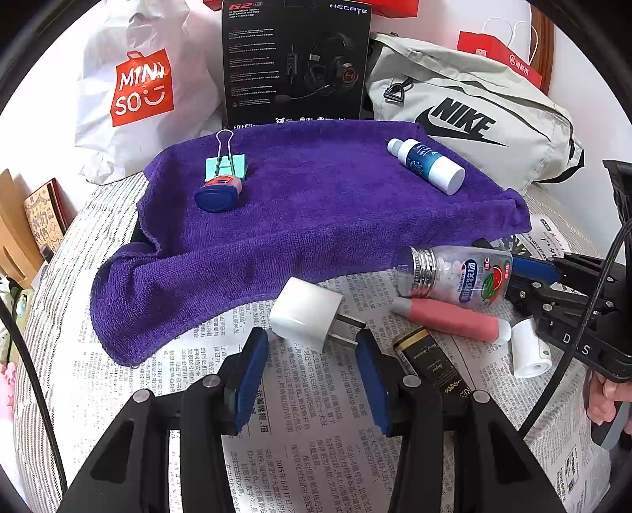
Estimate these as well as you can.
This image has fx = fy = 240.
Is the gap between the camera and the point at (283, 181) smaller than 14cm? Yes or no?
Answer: no
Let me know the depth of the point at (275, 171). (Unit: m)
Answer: approximately 0.230m
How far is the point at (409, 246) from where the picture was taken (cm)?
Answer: approximately 13.4cm
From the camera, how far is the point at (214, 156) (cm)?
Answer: approximately 23.6cm
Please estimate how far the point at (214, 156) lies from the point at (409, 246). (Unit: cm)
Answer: approximately 22.9cm
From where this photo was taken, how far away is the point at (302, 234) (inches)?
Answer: approximately 4.9in
